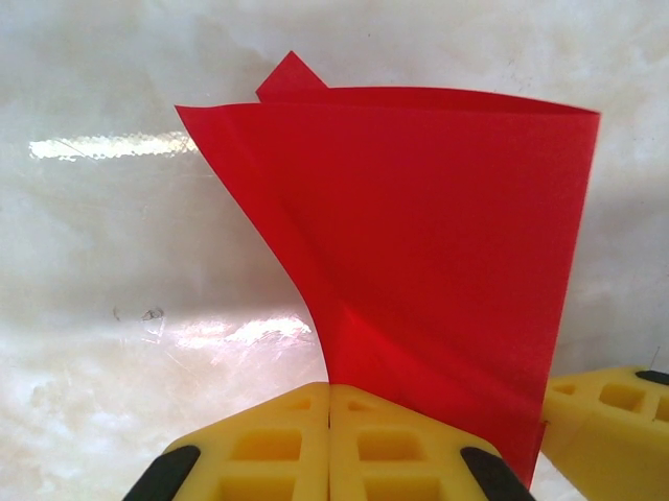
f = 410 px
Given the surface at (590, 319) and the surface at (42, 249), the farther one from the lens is the surface at (590, 319).
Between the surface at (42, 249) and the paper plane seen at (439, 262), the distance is 10.2 cm.
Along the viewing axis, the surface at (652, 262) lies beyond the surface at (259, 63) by 3.6 cm.
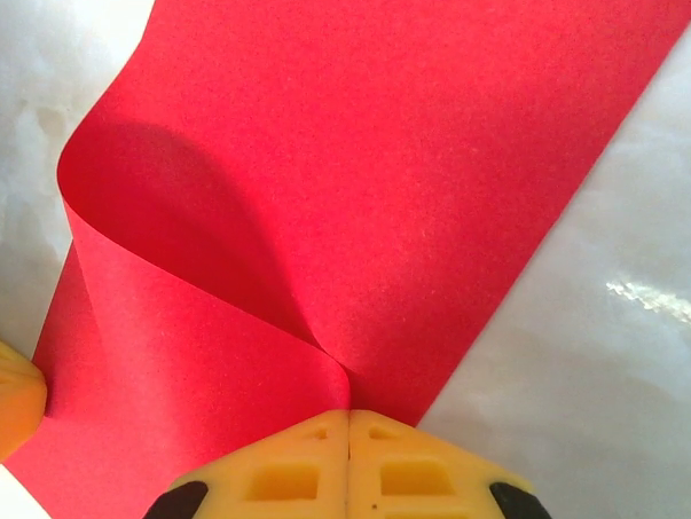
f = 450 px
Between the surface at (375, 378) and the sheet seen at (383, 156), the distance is 4.3 cm.
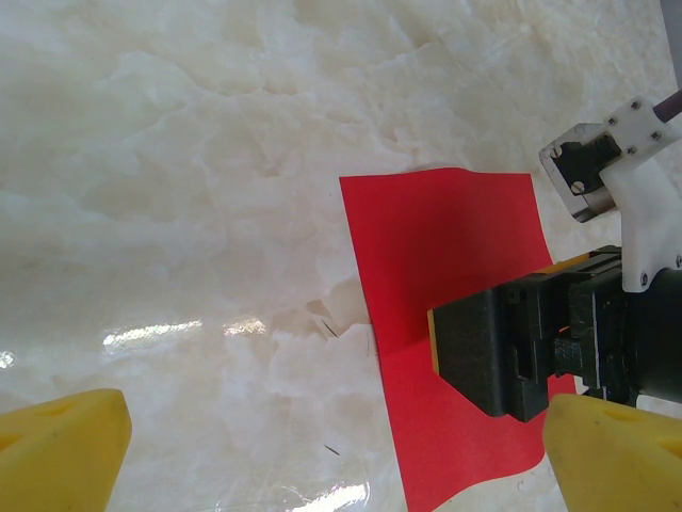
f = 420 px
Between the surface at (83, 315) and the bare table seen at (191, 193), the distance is 6.4 cm.
